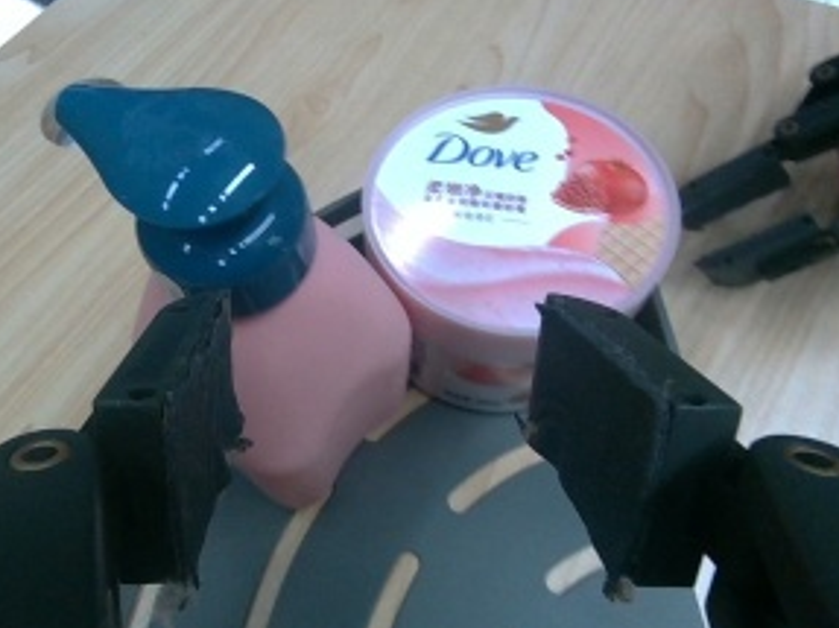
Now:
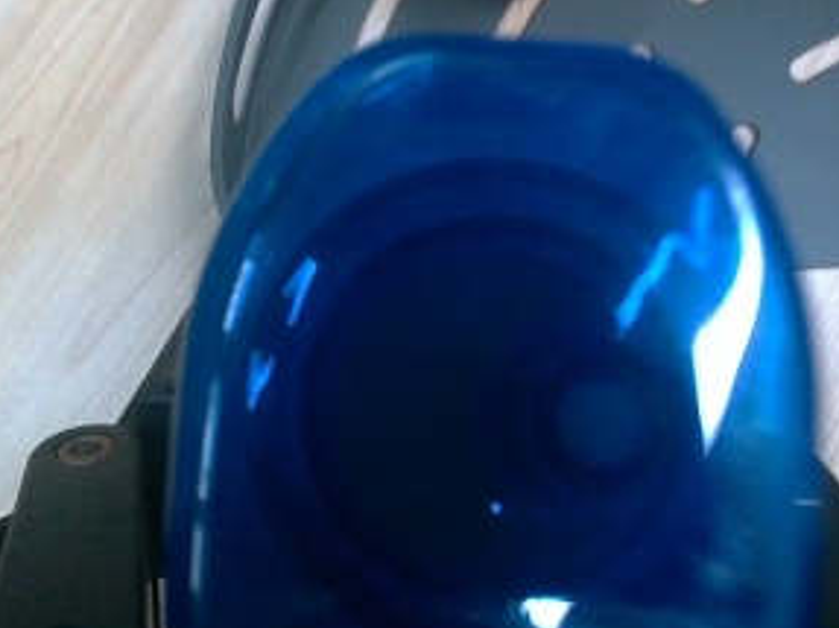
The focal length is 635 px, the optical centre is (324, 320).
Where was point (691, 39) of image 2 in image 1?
[454, 550]
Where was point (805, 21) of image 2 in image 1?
[557, 534]
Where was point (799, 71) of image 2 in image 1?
[555, 584]
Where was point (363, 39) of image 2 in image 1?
hidden
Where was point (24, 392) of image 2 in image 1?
out of view
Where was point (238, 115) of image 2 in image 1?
out of view
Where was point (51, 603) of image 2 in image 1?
on the gripper
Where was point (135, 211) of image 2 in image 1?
out of view
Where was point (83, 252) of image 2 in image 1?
out of view
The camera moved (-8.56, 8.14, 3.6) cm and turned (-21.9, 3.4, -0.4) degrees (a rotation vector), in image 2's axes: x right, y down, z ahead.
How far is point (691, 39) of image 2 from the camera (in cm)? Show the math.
Same point in image 1: (454, 550)
Lens distortion: small
With the camera's turn undone = (454, 550) rotated by (21.9, -3.4, 0.4) degrees = (408, 298)
Disparity in x = 408 - 691 = -283 px
Pixels from centre = 408 - 324 = 84 px
Depth = (focal length * move right - pixels from centre * move ahead) / disparity = (635 * (-8.56) - 84 * 3.6) / (-283) = (-5435.6 - 302.4) / (-283) = -5738 / (-283) = 20.3 cm
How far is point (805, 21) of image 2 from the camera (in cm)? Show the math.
Same point in image 1: (557, 534)
Lens distortion: small
With the camera's turn undone = (557, 534) rotated by (21.9, -3.4, 0.4) degrees = (504, 283)
Disparity in x = 504 - 805 = -301 px
Pixels from centre = 504 - 324 = 180 px
Depth = (focal length * move right - pixels from centre * move ahead) / disparity = (635 * (-8.56) - 180 * 3.6) / (-301) = (-5435.6 - 648) / (-301) = -6083.6 / (-301) = 20.2 cm
